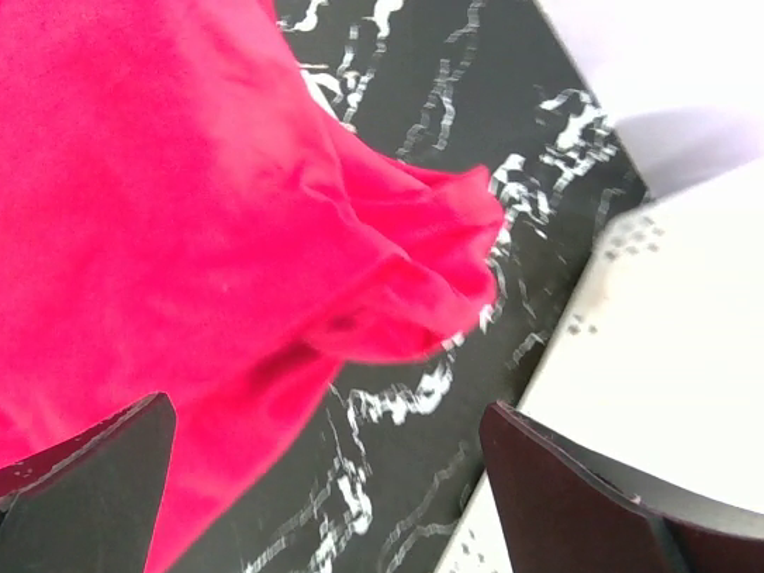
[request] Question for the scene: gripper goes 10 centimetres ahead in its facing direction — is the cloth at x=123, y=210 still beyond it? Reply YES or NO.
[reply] NO
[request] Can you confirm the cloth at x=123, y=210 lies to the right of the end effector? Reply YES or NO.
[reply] NO
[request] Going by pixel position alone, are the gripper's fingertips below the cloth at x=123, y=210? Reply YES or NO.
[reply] YES
